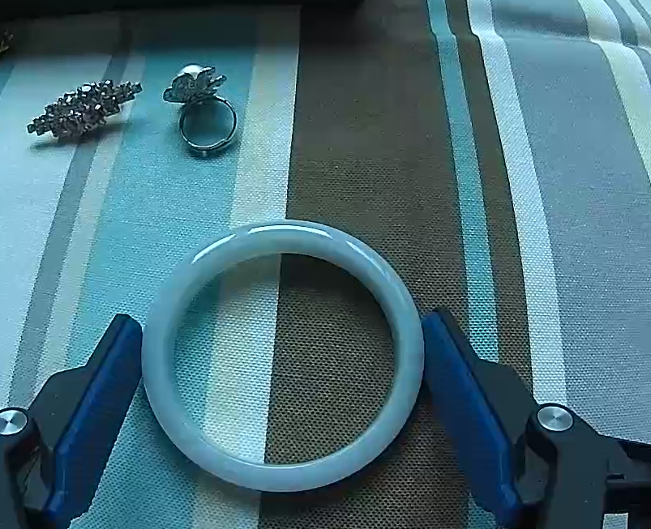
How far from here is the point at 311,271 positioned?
5.33 inches

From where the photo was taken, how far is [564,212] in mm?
141

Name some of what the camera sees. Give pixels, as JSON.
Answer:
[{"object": "white bangle", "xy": [276, 468]}]

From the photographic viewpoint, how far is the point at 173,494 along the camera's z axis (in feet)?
0.365

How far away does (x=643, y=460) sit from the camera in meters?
0.075

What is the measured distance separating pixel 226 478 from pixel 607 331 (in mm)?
109

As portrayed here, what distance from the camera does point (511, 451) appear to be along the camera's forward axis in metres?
0.078

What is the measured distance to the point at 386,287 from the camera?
123 mm

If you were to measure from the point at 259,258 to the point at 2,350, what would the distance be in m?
0.083

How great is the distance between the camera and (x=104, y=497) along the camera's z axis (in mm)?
110

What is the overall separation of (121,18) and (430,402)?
187mm

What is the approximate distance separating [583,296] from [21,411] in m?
0.141

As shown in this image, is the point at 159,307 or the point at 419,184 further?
the point at 419,184

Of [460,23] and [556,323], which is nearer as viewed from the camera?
[556,323]

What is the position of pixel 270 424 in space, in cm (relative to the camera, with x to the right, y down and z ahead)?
(-1.3, 4.0, 12.0)

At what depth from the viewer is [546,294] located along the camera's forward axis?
0.131m

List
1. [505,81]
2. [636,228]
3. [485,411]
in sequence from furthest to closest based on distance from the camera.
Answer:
[505,81] → [636,228] → [485,411]

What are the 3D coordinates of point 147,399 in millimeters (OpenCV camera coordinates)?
(-45, 36, 121)
